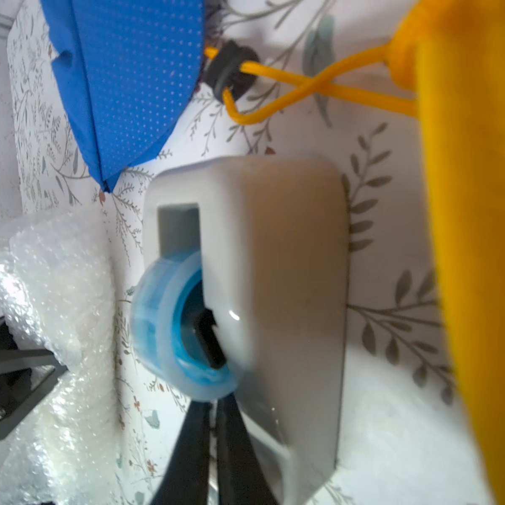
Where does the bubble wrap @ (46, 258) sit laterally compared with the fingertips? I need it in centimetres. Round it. 11 cm to the left
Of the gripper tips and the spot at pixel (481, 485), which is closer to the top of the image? the gripper tips
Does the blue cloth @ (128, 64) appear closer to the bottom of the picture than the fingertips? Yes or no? no
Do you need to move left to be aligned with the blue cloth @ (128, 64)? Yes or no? yes
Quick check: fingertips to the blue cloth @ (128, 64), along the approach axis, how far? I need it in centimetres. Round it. 11 cm
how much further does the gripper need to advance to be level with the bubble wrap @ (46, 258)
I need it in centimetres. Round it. 10 cm
